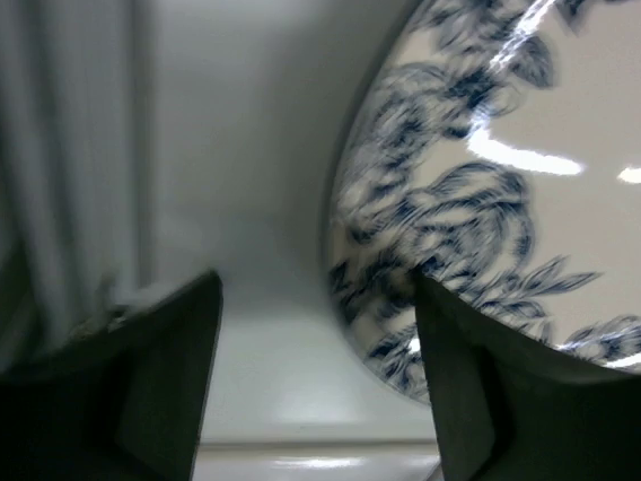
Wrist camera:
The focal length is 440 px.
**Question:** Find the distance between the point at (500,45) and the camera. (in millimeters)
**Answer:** 108 mm from the camera.

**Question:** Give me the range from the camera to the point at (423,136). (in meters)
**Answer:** Around 0.121 m.

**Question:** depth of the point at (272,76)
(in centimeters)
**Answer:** Maybe 11.1 cm.

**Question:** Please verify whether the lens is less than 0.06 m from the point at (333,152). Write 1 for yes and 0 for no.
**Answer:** 0

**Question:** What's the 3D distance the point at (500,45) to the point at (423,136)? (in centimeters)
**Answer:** I get 2.9 cm.

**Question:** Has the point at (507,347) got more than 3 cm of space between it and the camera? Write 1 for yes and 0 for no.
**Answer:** 1

